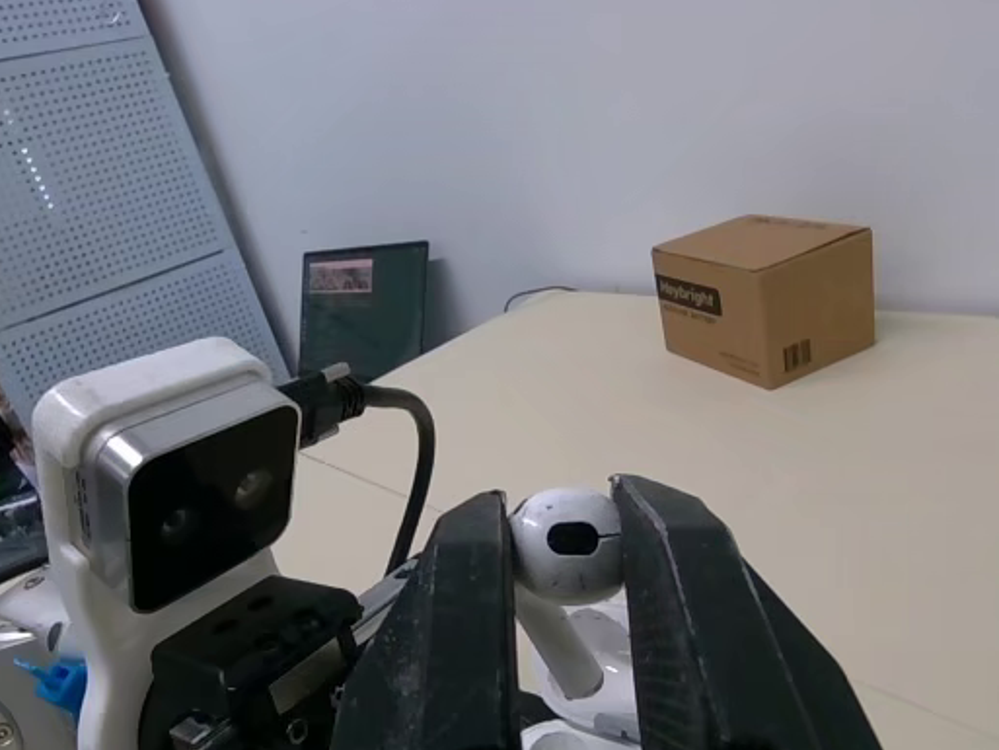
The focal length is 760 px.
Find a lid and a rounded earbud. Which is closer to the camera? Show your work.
Lid: at (754, 242), depth ≈ 59.4 cm
Rounded earbud: at (567, 528), depth ≈ 9.5 cm
Compare the depths: 9.5 < 59.4
Answer: rounded earbud
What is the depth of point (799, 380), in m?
0.564
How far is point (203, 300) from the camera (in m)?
1.318
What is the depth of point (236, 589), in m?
0.173
